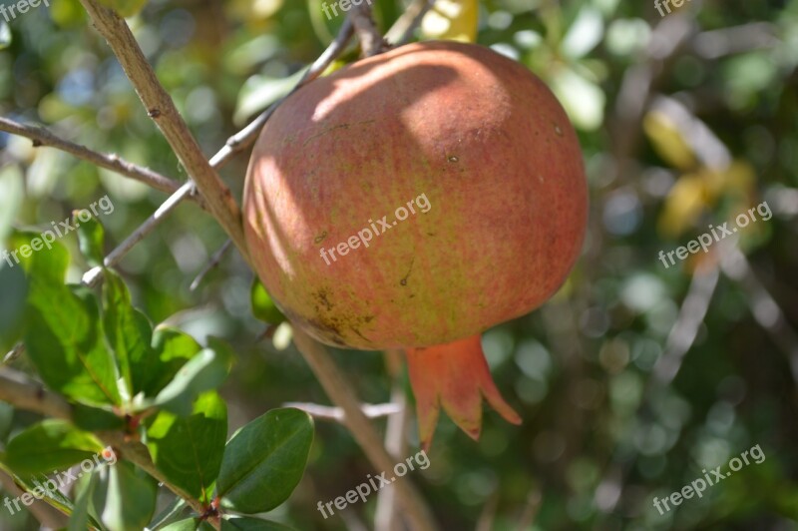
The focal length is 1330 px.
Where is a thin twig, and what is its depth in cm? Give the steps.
Pixel: (220, 162)
Edge pixels: (93, 285), (350, 24)
Apparent size = sqrt((350 - 93)^2 + (285 - 24)^2) = 366 px
Physical size ≈ 10.0 cm
Distance from the camera = focal length * physical size / apparent size = 1330 * 10.0 / 366 = 36.3 cm
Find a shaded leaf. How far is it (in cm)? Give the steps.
Pixel: (128, 334)
Edge pixels: (109, 270), (143, 389)
Apparent size = sqrt((143 - 109)^2 + (389 - 270)^2) = 124 px
Physical size ≈ 2.9 cm
Distance from the camera = focal length * physical size / apparent size = 1330 * 2.9 / 124 = 31.1 cm
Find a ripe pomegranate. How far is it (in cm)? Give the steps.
Pixel: (417, 213)
Edge pixels: (423, 42), (423, 440)
Apparent size = 440 - 42 = 398 px
Physical size ≈ 10.0 cm
Distance from the camera = focal length * physical size / apparent size = 1330 * 10.0 / 398 = 33.4 cm
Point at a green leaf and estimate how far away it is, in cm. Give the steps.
Pixel: (64, 329)
Edge pixels: (28, 236), (94, 403)
Apparent size = sqrt((94 - 28)^2 + (403 - 236)^2) = 180 px
Physical size ≈ 3.9 cm
Distance from the camera = focal length * physical size / apparent size = 1330 * 3.9 / 180 = 28.8 cm
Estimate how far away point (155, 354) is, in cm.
32.0
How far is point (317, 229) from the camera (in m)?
0.329
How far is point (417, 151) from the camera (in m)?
0.325
